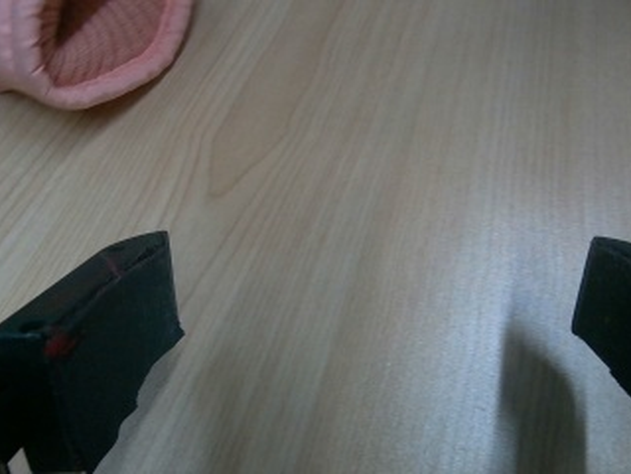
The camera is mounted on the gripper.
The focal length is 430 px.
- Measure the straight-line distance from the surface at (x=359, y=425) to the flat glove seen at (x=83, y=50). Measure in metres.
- Straight line: 0.141 meters.
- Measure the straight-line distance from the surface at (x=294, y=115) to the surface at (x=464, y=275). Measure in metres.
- Straight line: 0.078 meters.
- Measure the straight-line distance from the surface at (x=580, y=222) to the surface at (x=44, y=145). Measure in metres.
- Straight line: 0.173 meters.
